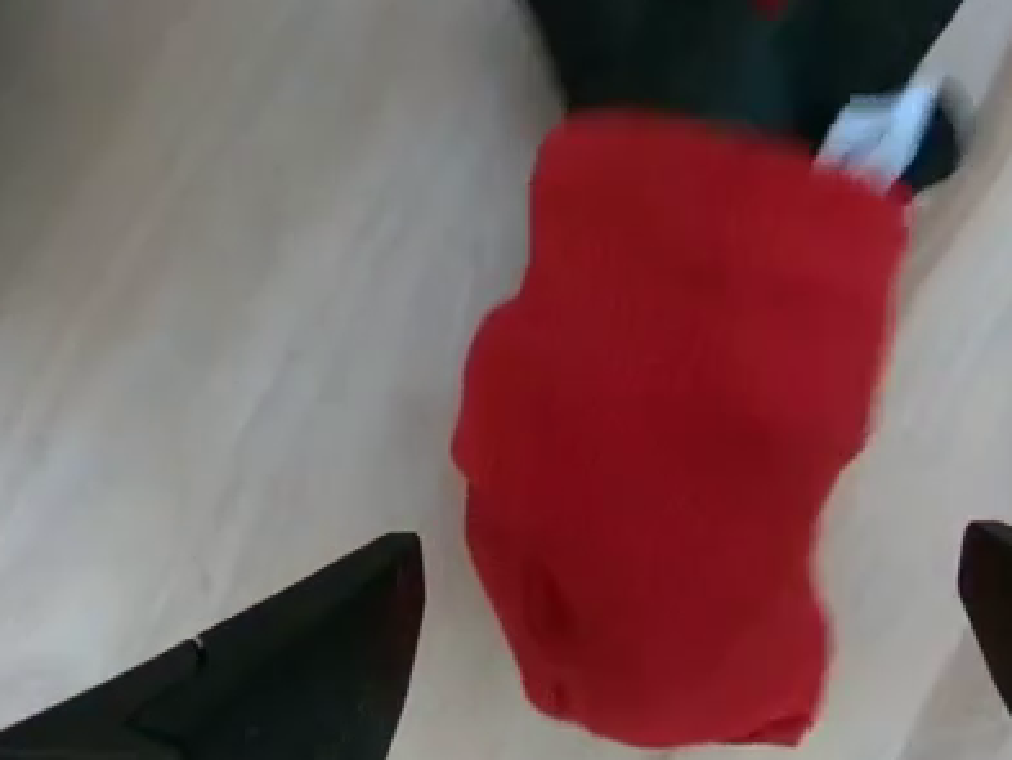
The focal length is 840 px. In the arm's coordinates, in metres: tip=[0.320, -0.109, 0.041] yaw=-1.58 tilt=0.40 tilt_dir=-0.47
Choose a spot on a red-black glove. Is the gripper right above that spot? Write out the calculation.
Red-black glove: pixel (665, 428)
Where the gripper would land: (681, 553)
Offset right in the picture ~ -0.002 m
Offset up in the picture ~ 0.017 m
Picture right, in the arm's axes = (cos(yaw), sin(yaw)) = (cos(-1.58), sin(-1.58)) = (-0.009, -1.000)
Picture up, in the arm's axes = (-sin(yaw), cos(yaw)) = (1.000, -0.009)
Move = offset right * picture right + offset up * picture up = -0.002 * (-0.009, -1.000) + 0.017 * (1.000, -0.009) = (0.017, 0.002) m
Goal = tip + move = (0.320, -0.109) + (0.017, 0.002) = (0.337, -0.107) m
Distance to move = sqrt(0.017**2 + 0.002**2) = 0.017 m
Lined up (within 0.02 m)? 0.017 < 0.02, so yes
